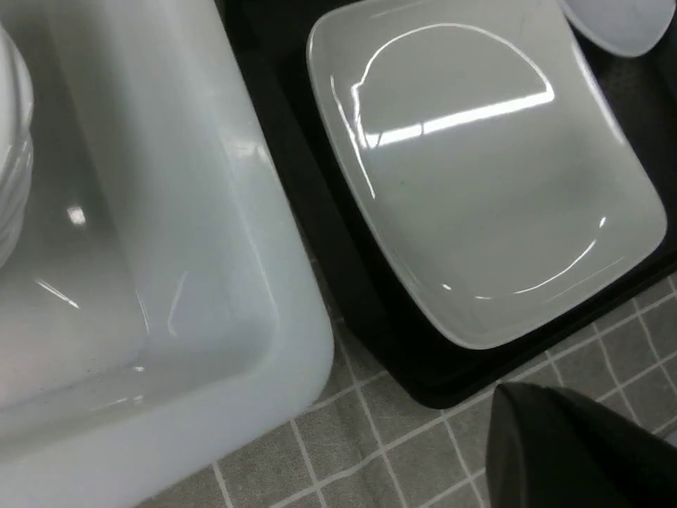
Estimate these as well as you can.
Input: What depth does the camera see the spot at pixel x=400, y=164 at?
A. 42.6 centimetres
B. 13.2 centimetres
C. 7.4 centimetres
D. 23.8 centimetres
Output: A
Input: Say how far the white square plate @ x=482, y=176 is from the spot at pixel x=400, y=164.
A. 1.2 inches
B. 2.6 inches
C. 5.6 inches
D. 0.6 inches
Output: B
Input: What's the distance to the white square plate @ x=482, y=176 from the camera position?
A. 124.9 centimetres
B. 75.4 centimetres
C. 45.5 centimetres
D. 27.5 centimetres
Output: C
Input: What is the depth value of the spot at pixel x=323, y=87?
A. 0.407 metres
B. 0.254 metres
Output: A
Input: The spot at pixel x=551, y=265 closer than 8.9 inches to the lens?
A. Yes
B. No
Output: B
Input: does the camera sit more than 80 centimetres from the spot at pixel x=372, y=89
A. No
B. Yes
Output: A
